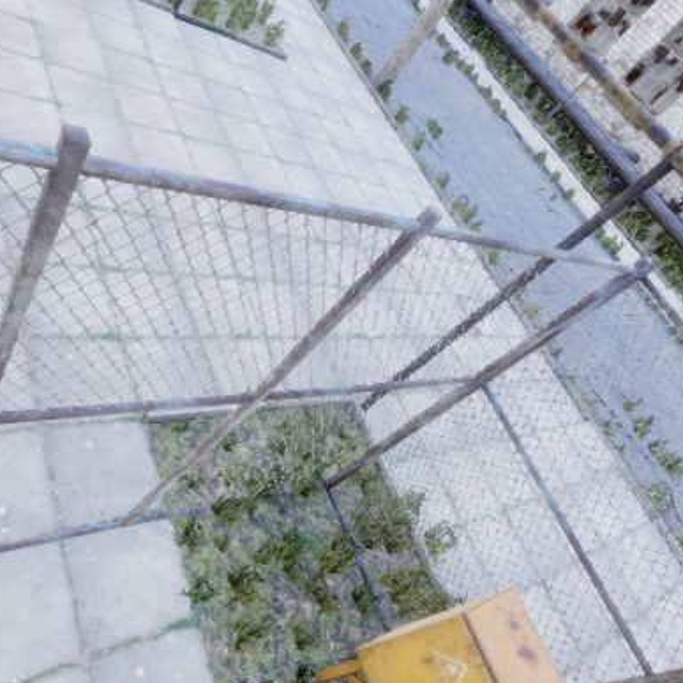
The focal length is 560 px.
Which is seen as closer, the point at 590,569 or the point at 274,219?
the point at 590,569

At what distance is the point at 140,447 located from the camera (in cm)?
546

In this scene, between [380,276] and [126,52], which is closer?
[380,276]

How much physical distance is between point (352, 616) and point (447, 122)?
1593 cm

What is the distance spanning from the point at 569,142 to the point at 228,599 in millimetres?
25942

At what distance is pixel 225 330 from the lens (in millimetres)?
7093

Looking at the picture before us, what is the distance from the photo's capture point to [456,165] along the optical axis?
16200 millimetres

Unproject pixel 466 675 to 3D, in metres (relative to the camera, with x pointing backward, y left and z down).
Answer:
(-4.04, -0.84, 2.31)

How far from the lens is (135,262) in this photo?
6.83m

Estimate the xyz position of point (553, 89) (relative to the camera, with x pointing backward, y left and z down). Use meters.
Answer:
(-26.80, -9.45, -11.51)

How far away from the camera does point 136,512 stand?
465 centimetres

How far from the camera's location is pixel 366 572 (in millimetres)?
6207

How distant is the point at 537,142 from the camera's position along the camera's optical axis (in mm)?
23614

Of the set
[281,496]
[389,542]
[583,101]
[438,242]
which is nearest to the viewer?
[281,496]

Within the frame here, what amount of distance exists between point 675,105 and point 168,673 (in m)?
31.4

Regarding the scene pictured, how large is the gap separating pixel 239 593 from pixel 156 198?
5341 millimetres

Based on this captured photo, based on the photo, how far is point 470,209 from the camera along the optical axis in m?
13.7

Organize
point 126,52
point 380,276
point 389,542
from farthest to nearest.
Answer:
point 126,52, point 389,542, point 380,276

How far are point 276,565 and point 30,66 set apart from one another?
765cm

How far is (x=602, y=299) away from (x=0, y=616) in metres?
5.11

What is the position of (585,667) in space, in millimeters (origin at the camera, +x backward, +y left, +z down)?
(-7552, -3032, 4135)

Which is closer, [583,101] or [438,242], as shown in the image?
[438,242]

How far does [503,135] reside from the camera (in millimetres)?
21272
